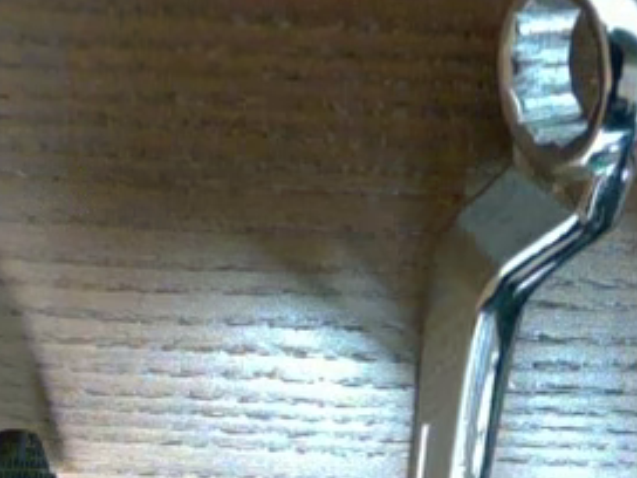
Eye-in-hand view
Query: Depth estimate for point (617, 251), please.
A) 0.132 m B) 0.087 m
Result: B)
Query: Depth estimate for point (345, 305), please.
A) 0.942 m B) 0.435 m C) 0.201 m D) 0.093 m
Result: D)
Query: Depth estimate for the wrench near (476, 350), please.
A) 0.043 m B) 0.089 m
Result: B)
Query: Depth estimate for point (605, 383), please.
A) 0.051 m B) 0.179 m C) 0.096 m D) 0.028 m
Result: C)
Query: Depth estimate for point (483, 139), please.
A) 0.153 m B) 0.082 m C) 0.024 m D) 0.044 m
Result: B)
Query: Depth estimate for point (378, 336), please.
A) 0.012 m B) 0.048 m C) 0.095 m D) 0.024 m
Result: C)
